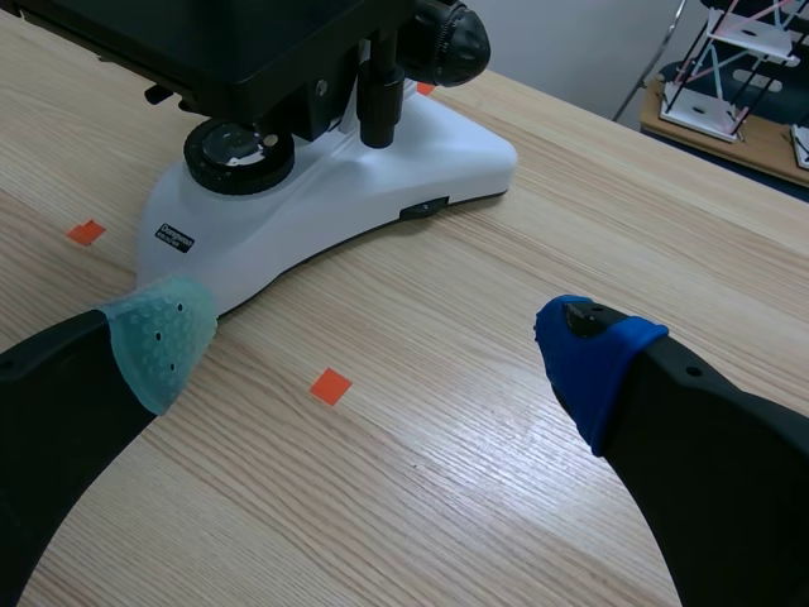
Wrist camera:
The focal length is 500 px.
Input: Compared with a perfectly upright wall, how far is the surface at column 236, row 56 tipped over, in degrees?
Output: 88 deg
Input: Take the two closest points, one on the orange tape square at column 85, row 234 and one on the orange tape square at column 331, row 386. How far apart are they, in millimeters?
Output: 197 millimetres
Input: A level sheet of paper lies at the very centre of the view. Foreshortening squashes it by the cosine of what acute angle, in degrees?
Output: 34 deg
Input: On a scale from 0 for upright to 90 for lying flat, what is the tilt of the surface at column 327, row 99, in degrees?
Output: 10 deg
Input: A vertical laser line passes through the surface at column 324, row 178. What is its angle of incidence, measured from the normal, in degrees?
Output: 41 deg
